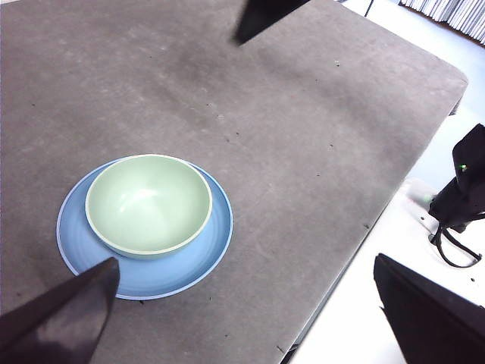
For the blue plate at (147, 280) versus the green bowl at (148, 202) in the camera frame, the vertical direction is down.
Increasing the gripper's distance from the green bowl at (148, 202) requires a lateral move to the right.
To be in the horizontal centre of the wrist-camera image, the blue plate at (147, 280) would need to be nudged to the right.
